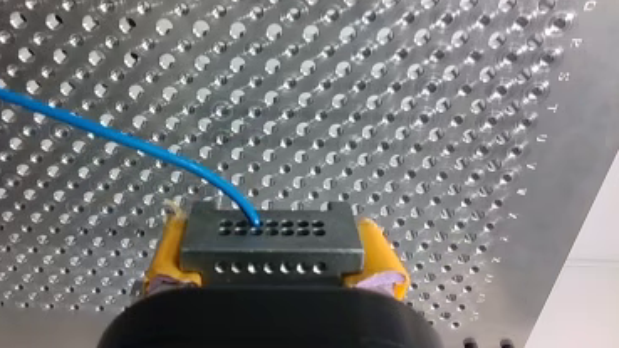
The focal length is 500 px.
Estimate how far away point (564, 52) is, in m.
0.28
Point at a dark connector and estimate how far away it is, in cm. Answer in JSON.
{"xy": [272, 236], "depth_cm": 11.6}
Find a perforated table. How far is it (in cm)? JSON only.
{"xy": [411, 71], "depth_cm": 28.6}
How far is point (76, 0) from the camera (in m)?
0.27
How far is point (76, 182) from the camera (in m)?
0.34
